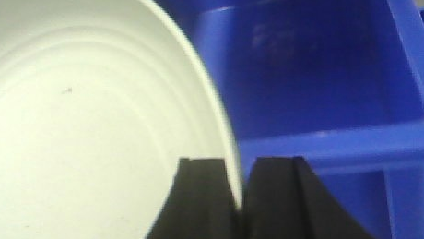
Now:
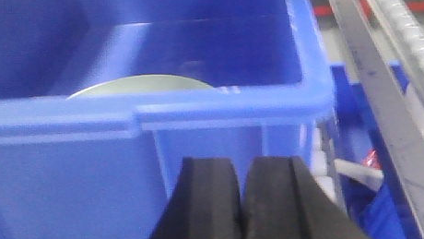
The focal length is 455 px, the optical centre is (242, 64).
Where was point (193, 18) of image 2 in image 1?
out of view
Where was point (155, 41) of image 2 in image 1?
[241, 27]
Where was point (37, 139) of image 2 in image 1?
hidden
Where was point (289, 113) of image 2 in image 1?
[416, 157]
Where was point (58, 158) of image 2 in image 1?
hidden
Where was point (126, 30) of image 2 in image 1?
[212, 18]
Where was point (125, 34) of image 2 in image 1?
[212, 22]
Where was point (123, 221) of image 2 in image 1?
out of view
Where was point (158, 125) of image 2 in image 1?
hidden
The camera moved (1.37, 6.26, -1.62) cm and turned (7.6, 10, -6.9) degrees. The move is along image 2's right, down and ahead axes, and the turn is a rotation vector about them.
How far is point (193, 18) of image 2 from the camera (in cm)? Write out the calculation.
Match in image 1: out of view, so can't triangulate
Depth: about 73.5 cm
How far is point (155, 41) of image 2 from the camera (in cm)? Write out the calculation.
Match in image 1: (241, 27)
Lens distortion: small
With the camera's turn undone = (241, 27) rotated by (-7.6, -10, 6.9) degrees = (162, 83)
Shift in y = 83 - 41 = 42 px
Pixels from centre = 83 - 64 = 19 px
Depth = (focal length * move down - pixels from centre * move ahead) / shift = (455 * 6.26 - 19 * (-1.62)) / 42 = (2848.3 - (-30.78)) / 42 = 2879.08 / 42 = 68.5 cm
